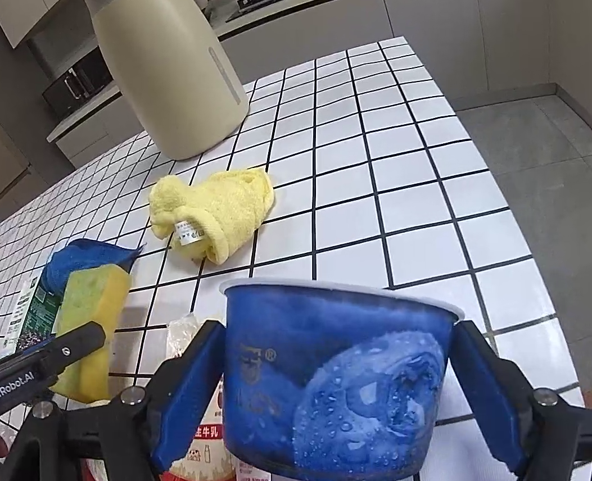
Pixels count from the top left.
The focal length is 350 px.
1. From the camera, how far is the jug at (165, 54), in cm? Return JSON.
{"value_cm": 29.4}
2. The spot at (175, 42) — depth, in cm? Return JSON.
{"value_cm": 29.3}
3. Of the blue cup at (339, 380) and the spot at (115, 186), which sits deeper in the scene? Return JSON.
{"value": "spot at (115, 186)"}
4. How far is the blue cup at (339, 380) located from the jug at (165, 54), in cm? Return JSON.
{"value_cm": 33.7}
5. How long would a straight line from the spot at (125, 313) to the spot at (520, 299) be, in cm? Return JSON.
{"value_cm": 28.3}
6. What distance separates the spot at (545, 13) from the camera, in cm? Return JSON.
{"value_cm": 105.0}
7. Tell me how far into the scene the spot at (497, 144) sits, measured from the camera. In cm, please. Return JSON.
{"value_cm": 135.1}
